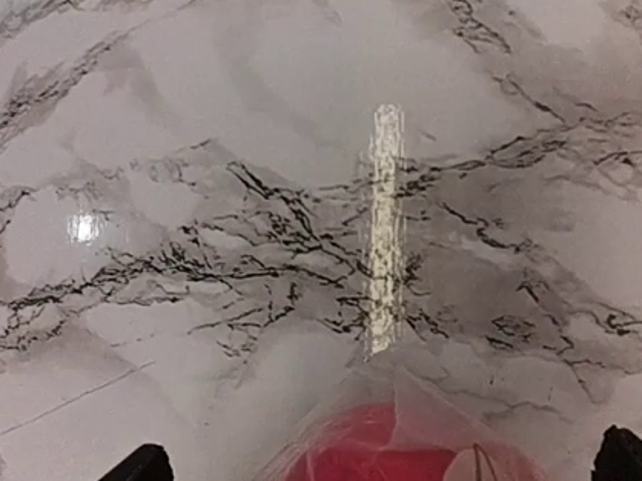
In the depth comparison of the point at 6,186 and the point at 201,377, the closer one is the point at 201,377.
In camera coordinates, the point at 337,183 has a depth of 7 inches.
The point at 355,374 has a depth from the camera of 7 inches.
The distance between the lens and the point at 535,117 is 7 inches.
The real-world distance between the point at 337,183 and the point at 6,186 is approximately 6 inches.
